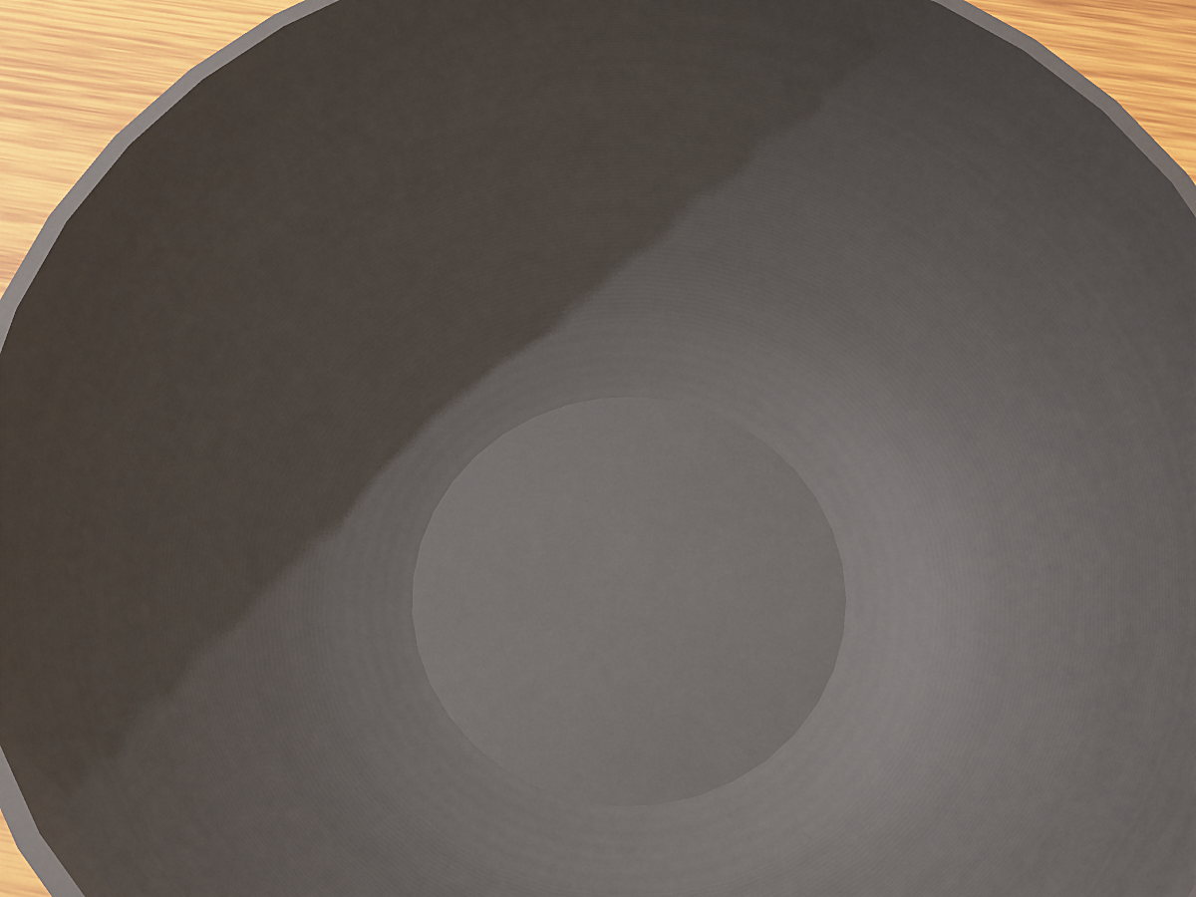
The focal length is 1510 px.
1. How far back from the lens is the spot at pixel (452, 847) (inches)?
roughly 9.4 inches
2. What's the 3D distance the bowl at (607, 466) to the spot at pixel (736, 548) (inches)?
roughly 1.1 inches
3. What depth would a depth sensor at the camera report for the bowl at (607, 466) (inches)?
roughly 10.7 inches
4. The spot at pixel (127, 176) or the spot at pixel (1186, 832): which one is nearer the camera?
the spot at pixel (1186, 832)
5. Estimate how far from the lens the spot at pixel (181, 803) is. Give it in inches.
roughly 8.6 inches
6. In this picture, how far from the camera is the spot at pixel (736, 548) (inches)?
roughly 10.4 inches
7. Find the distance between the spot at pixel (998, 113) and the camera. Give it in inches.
roughly 9.7 inches
